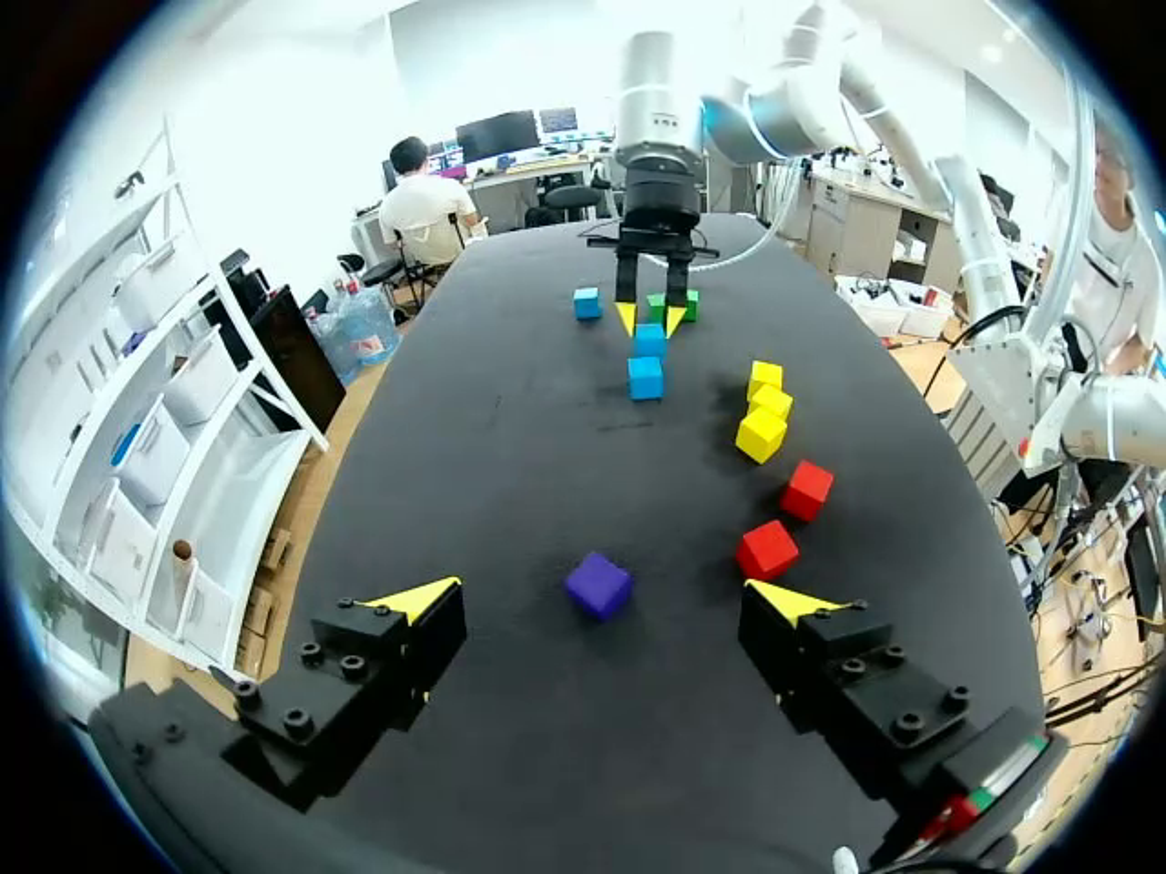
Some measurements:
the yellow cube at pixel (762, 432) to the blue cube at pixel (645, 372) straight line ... 123 millimetres
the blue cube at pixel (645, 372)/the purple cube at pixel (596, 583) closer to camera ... the purple cube
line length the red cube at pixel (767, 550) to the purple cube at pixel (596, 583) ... 113 millimetres
